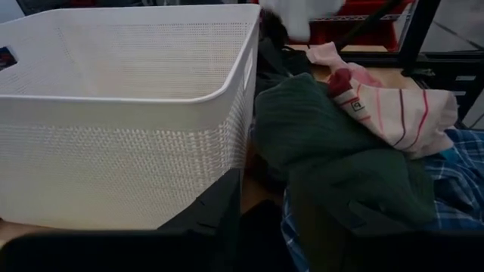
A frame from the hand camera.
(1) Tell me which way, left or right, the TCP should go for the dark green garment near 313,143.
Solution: Right
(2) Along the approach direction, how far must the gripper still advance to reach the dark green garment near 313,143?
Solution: 9.2 cm
